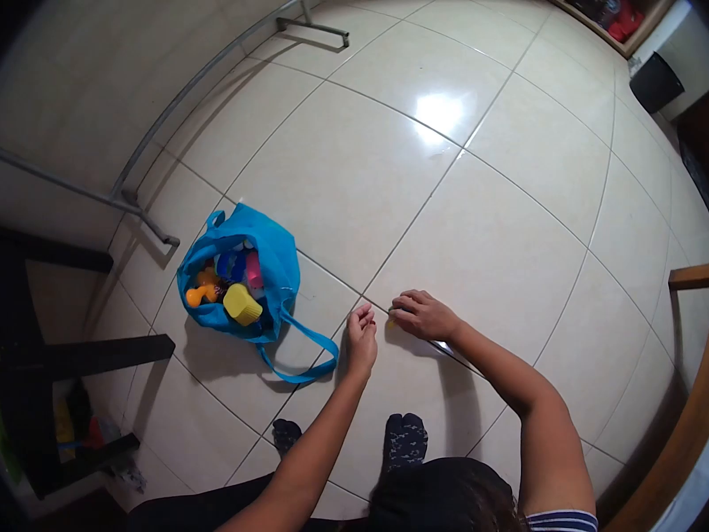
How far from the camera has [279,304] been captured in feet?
1.426

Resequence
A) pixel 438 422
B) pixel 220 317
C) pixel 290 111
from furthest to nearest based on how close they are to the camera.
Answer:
pixel 290 111 > pixel 438 422 > pixel 220 317

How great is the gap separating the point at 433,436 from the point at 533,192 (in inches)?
22.91

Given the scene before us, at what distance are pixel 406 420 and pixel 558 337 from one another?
0.385 m

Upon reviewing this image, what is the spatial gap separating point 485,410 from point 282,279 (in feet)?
1.593

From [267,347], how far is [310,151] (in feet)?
1.418

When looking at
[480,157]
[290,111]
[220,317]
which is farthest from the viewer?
[290,111]

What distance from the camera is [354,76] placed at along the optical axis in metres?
0.600

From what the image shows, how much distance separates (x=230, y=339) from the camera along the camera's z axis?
53.4 centimetres

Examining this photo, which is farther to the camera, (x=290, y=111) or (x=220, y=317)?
(x=290, y=111)

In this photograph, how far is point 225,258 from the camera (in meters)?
0.447

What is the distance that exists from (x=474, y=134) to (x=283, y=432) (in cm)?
77.7

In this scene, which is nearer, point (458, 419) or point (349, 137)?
point (458, 419)

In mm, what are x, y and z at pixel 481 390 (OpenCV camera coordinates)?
(261, 257, 478)

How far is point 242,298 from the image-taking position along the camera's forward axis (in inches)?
16.65

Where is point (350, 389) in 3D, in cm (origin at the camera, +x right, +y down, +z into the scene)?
(-0.7, 18.7, 38.4)

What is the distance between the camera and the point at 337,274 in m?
0.541

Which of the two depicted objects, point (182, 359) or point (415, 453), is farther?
point (182, 359)

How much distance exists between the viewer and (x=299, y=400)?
503mm

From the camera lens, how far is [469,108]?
1.811 feet

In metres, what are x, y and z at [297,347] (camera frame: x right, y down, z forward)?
(-0.115, 0.162, 0.521)

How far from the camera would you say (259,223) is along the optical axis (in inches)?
18.63

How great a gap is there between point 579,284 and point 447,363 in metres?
0.374
